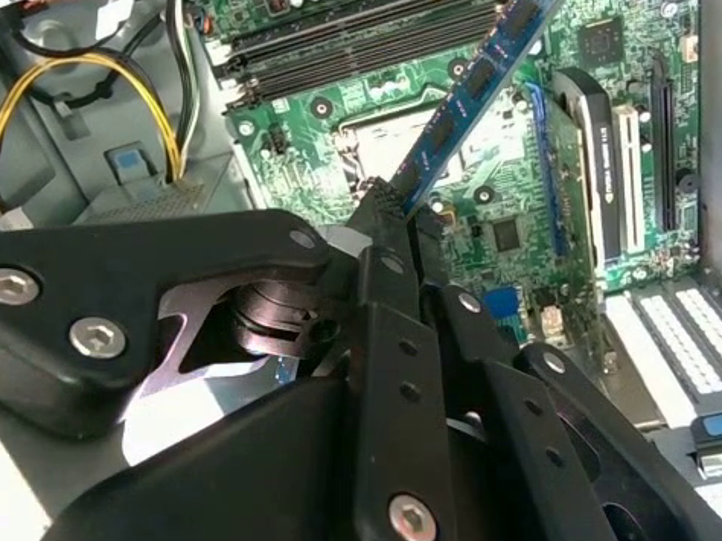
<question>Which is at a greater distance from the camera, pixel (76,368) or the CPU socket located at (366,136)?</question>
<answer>CPU socket located at (366,136)</answer>
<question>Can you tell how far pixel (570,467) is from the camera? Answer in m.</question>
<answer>0.083</answer>
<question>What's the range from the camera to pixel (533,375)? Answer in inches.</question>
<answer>4.3</answer>
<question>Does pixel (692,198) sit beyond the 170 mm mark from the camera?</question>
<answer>yes</answer>
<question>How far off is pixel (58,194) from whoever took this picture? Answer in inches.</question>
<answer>13.3</answer>
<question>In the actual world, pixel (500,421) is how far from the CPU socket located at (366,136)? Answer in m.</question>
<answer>0.259</answer>
